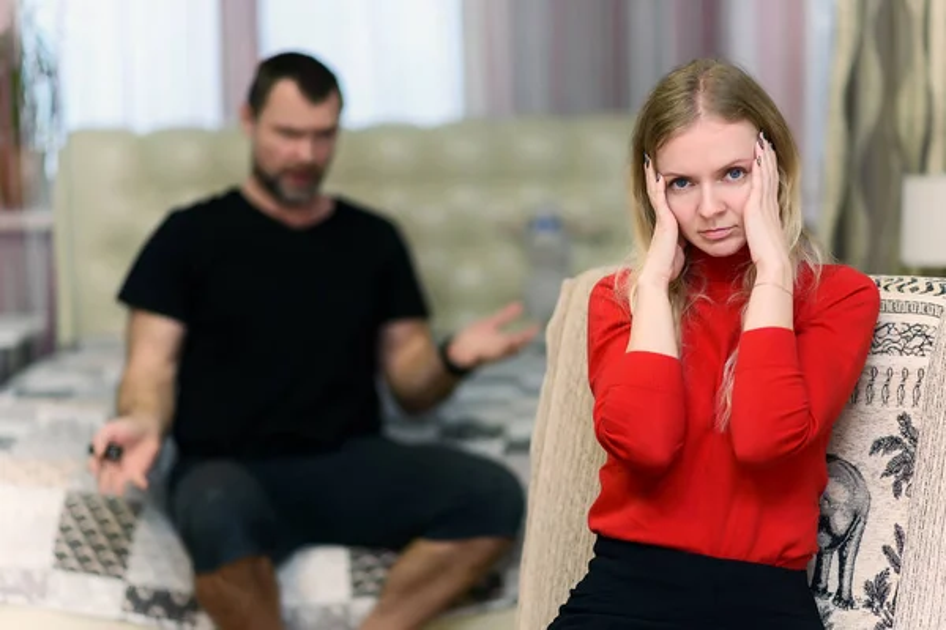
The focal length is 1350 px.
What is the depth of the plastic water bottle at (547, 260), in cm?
391.8
